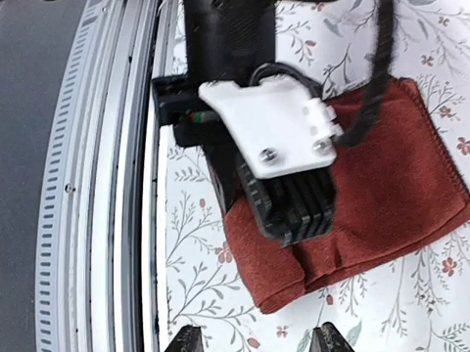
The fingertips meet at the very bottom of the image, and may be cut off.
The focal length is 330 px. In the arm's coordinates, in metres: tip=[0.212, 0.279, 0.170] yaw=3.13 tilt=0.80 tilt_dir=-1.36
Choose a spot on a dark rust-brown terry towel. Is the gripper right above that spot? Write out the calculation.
Dark rust-brown terry towel: at (403, 197)
Going straight down, the gripper lands at: (303, 302)
Gap right in the image ≈ 0.084 m
Gap up in the image ≈ 0.075 m
Image right, in the arm's axes = (cos(yaw), sin(yaw)) = (cos(3.13), sin(3.13)) = (-1.000, 0.012)
Image up, in the arm's axes = (-sin(yaw), cos(yaw)) = (-0.012, -1.000)
Move = gap right × image right + gap up × image up = 0.084 × (-1.000, 0.012) + 0.075 × (-0.012, -1.000) = (-0.085, -0.074) m
Goal = tip + move = (0.212, 0.279) + (-0.085, -0.074) = (0.127, 0.205) m
Length of the move = √((-0.085)² + (-0.074)²) = 0.113 m
Lined up (within 0.02 m)? 0.113 ≥ 0.02, so no
